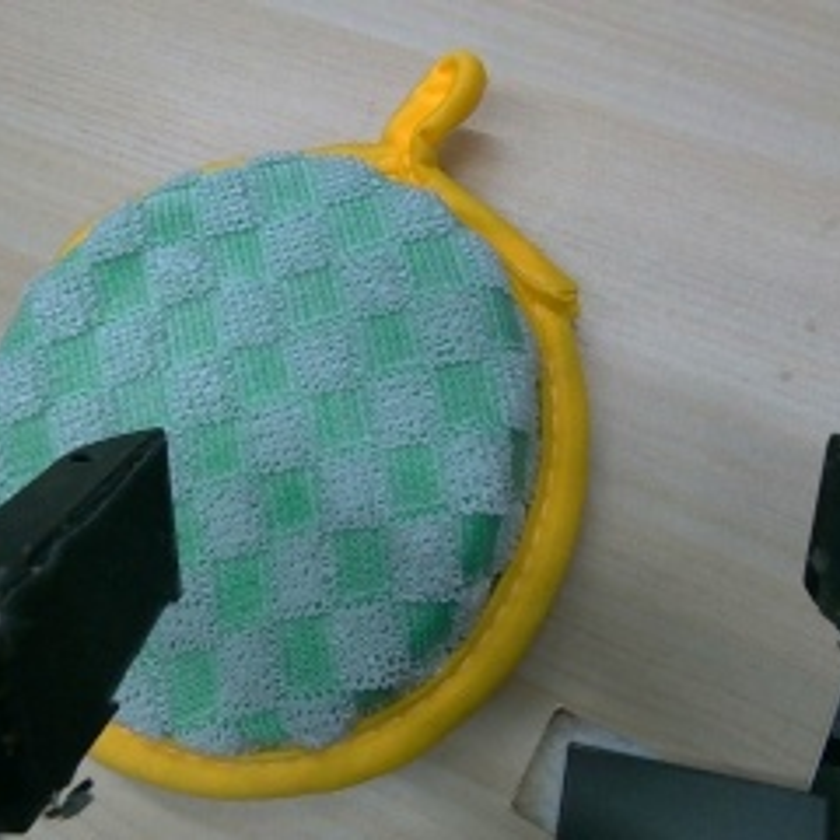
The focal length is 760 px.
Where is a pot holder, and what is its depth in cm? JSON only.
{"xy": [281, 435], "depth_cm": 13.2}
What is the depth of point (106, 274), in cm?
14.3
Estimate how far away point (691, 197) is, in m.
0.17
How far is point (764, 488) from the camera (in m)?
0.15
